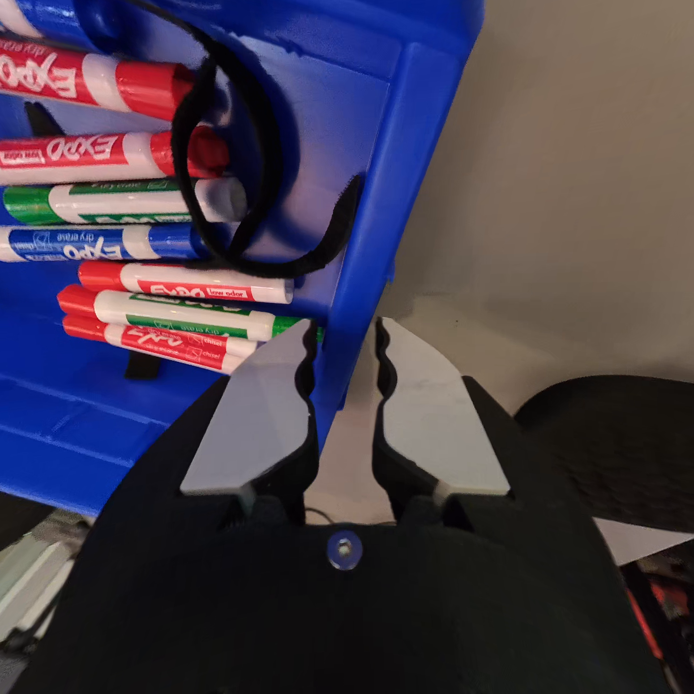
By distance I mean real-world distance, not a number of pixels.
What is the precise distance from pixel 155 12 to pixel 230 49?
0.078 ft

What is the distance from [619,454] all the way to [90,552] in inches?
9.76

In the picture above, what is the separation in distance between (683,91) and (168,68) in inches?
7.04

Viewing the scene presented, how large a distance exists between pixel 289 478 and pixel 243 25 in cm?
14.1

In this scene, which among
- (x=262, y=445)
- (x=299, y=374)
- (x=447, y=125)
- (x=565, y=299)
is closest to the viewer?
(x=262, y=445)

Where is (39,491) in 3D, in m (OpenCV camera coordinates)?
(-0.154, 0.072, 0.146)

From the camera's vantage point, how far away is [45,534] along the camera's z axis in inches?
127.62

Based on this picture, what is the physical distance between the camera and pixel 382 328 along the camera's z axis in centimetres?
11.5

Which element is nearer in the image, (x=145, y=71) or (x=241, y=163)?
(x=145, y=71)

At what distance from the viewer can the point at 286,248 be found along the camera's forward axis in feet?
0.502

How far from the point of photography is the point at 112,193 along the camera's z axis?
0.434ft

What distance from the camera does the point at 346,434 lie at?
24.1 centimetres

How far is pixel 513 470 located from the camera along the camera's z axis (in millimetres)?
65

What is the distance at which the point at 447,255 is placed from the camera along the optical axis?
0.144 meters

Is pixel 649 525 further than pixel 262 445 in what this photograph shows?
Yes

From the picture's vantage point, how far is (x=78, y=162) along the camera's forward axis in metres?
0.124

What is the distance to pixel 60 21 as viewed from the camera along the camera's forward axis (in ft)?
0.324

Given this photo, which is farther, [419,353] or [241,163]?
[241,163]

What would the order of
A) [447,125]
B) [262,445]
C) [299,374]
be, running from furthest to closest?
[447,125]
[299,374]
[262,445]

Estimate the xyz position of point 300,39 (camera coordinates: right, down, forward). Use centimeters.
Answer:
(-1.5, -9.7, 9.2)

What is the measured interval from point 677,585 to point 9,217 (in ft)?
9.199

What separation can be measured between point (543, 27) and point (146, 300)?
0.201 meters

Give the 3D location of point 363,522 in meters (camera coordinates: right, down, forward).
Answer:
(0.019, 0.204, 0.338)
